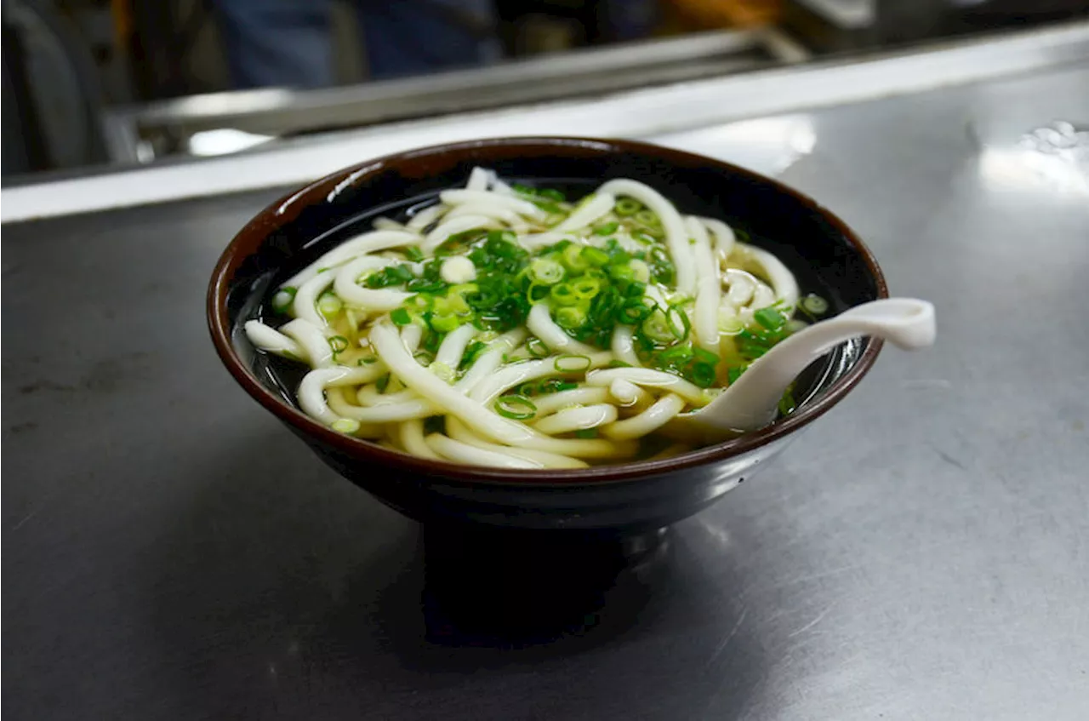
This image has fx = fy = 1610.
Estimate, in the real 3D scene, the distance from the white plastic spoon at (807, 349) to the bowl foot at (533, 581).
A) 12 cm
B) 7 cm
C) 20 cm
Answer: A)
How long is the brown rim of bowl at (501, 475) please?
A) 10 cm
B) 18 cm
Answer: B)
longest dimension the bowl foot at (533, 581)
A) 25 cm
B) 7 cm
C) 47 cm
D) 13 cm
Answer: B)
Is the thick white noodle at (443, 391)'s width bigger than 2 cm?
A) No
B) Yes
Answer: A)
